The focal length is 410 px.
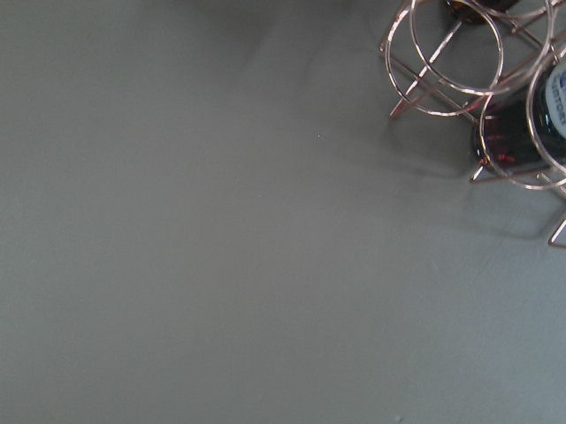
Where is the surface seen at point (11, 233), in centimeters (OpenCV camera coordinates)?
(-23.7, 1.7, 35.6)

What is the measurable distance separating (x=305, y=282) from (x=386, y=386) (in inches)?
4.59

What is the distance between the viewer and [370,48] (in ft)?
1.169

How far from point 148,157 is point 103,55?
96mm

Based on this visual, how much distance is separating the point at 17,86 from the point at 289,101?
0.775 feet

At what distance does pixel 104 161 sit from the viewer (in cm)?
35.6

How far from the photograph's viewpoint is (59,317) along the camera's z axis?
0.358 meters

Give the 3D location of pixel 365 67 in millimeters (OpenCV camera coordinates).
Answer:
(71, -128, 357)

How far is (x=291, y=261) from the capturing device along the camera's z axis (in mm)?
359

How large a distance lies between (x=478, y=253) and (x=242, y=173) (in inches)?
8.56

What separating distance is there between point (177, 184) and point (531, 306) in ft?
1.080

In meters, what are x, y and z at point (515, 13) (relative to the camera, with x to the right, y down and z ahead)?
(0.202, -0.176, 0.357)

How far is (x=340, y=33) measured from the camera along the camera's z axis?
0.356 meters

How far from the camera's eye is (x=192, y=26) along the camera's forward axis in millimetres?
355

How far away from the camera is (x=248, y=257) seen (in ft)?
1.176

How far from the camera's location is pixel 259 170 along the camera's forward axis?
1.173 feet

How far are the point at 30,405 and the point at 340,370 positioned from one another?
0.274 m

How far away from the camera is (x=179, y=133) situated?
356 mm
